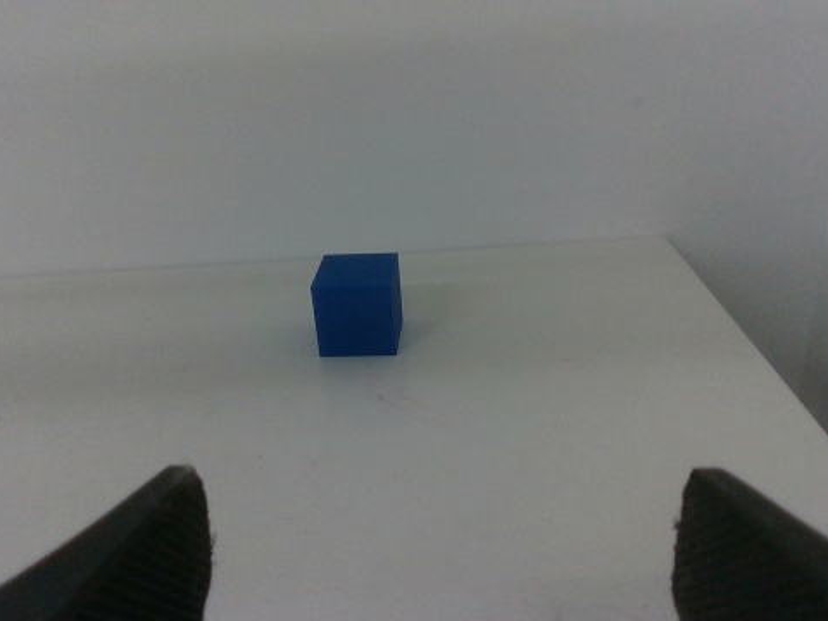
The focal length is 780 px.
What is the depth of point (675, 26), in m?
0.58
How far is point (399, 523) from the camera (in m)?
0.35
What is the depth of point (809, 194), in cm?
63.5
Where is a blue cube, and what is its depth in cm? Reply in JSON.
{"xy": [356, 285], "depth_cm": 46.8}
